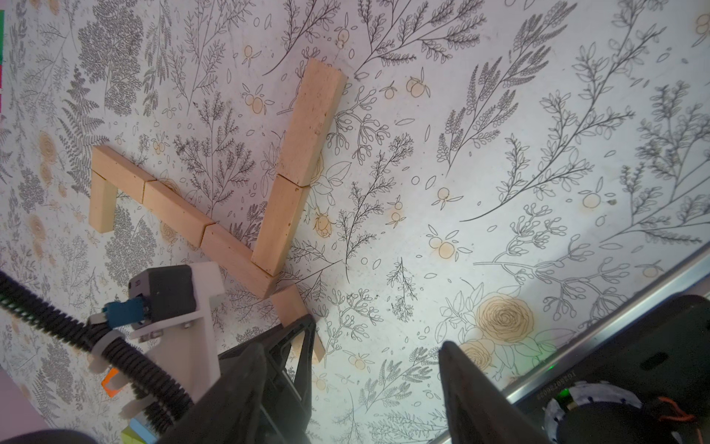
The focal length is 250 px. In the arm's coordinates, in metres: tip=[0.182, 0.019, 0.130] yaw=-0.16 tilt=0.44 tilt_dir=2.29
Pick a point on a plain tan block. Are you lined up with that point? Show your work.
Plain tan block: at (321, 87)
Going straight down, the gripper lands at: (403, 254)
Error right in the picture ≈ -0.063 m
Error up in the picture ≈ 0.123 m
Picture right, in the arm's axes = (cos(yaw), sin(yaw)) = (cos(-0.16), sin(-0.16)) = (0.987, -0.159)
Picture up, in the arm's axes = (-sin(yaw), cos(yaw)) = (0.159, 0.987)
Move = error right × picture right + error up × picture up = -0.063 × (0.987, -0.159) + 0.123 × (0.159, 0.987) = (-0.043, 0.131) m
New position = tip + move = (0.182, 0.019) + (-0.043, 0.131) = (0.139, 0.150) m
Length of the move = √((-0.043)² + 0.131²) = 0.138 m
Lined up (within 0.02 m)? 0.138 ≥ 0.02, so no
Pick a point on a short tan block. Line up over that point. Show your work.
Short tan block: at (225, 250)
Going straight down, the gripper lands at: (403, 254)
Error right in the picture ≈ -0.178 m
Error up in the picture ≈ -0.013 m
Picture right, in the arm's axes = (cos(yaw), sin(yaw)) = (cos(-0.16), sin(-0.16)) = (0.987, -0.159)
Picture up, in the arm's axes = (-sin(yaw), cos(yaw)) = (0.159, 0.987)
Move = error right × picture right + error up × picture up = -0.178 × (0.987, -0.159) + (-0.013) × (0.159, 0.987) = (-0.178, 0.015) m
New position = tip + move = (0.182, 0.019) + (-0.178, 0.015) = (0.004, 0.034) m
Length of the move = √((-0.178)² + 0.015²) = 0.179 m
Lined up already (within 0.02 m)? 0.179 ≥ 0.02, so no
